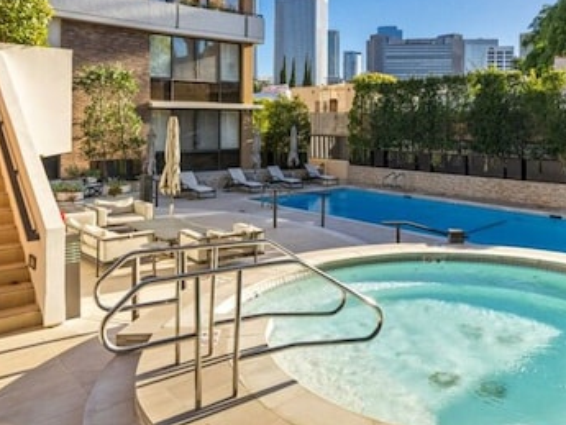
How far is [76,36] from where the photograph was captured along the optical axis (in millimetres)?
18916

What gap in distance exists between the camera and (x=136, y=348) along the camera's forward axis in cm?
386

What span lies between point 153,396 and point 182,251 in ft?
3.71

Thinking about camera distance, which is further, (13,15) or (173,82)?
(173,82)

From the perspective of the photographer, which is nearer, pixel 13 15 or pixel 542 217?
pixel 13 15

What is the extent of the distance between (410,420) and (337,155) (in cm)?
2049

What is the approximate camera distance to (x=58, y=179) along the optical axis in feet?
60.8

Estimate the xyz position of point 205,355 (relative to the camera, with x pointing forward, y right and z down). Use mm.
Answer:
(5251, -670, 1291)

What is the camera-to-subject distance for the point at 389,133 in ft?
71.7

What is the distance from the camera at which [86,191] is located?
54.9 feet

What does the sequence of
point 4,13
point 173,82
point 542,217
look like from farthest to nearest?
point 173,82, point 542,217, point 4,13

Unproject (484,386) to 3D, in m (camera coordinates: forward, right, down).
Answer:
(5.56, 2.13, 1.82)

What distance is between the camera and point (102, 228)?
1030cm

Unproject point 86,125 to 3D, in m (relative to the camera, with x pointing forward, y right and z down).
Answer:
(18.28, -6.25, -2.90)

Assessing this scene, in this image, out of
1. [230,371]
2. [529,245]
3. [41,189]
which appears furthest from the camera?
[529,245]

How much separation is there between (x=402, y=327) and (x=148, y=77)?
1649 centimetres

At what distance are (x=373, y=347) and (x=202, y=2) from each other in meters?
19.9

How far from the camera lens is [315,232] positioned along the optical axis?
12.4 metres

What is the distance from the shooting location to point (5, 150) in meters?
8.21

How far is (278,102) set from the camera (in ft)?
82.6

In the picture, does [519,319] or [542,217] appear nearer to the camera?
[519,319]

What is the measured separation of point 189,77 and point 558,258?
1707cm

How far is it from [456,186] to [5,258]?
51.3 ft
